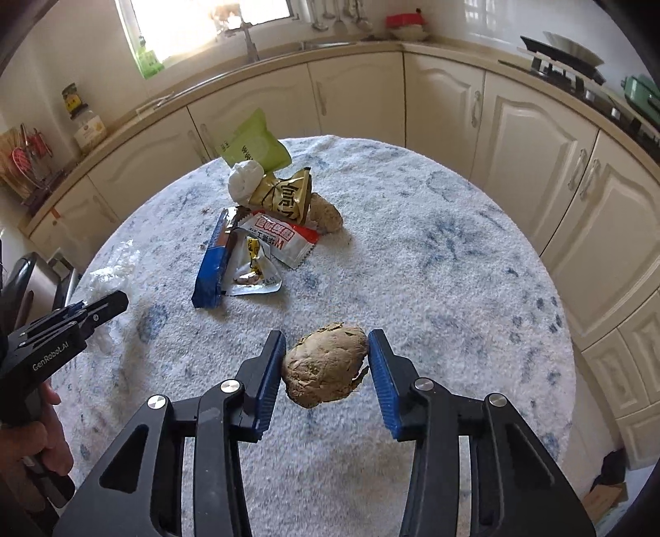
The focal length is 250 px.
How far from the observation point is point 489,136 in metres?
0.64

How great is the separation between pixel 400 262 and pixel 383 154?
0.15 meters

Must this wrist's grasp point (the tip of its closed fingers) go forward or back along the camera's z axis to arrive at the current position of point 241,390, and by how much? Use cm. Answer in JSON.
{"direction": "back", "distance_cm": 5.6}

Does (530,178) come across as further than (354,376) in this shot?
Yes

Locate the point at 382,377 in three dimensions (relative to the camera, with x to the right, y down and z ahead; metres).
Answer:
(0.021, 0.039, 0.086)

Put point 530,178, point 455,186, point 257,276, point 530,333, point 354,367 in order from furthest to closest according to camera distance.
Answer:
1. point 530,178
2. point 455,186
3. point 257,276
4. point 530,333
5. point 354,367

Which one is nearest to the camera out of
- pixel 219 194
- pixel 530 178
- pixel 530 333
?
pixel 530 333

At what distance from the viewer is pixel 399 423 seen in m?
0.07

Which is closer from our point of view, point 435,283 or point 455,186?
point 435,283

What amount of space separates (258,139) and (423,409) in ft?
0.85

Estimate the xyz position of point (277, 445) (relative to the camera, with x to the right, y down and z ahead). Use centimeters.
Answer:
(-2.6, 9.9, 11.9)

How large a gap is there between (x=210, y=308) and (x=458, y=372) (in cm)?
17.7

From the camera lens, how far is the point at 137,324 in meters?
0.19

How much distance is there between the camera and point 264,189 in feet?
0.74

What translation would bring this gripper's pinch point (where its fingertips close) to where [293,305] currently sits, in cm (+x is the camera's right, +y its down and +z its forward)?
(-2.1, -1.3, 4.2)

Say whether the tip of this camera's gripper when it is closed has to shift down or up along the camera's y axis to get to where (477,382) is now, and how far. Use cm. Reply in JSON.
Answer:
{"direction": "down", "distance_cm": 2.8}

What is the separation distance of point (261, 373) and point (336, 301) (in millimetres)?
91

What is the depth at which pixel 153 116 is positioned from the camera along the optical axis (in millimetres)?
548

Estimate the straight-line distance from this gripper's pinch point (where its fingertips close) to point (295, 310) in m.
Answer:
0.04

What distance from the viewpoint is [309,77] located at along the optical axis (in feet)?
2.24

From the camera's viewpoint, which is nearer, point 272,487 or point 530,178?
point 272,487

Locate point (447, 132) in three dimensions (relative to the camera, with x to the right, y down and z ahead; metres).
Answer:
(0.479, -0.537, 0.801)

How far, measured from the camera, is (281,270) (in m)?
0.19

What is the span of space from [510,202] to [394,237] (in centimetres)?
81.1

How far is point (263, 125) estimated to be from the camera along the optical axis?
0.22m

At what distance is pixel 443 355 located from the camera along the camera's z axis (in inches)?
5.25

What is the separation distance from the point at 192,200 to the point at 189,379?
0.23 m
